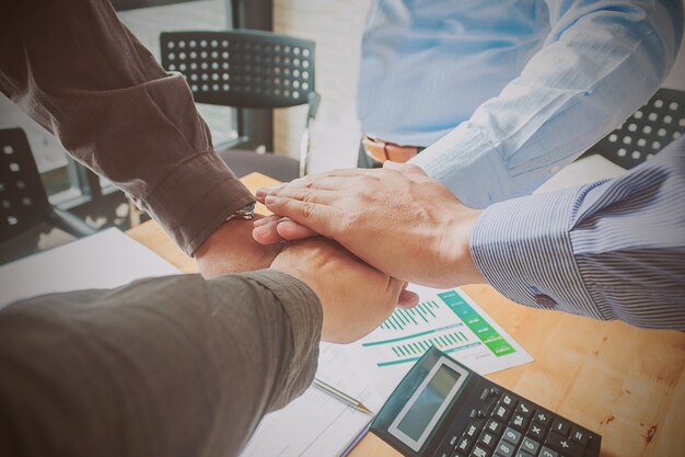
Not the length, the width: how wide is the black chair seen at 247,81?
449mm or so.
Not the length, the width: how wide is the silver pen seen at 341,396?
8mm or so.
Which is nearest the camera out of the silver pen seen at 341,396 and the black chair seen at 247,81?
The nearer one is the silver pen.
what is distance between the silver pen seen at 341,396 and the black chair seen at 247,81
approx 1134mm
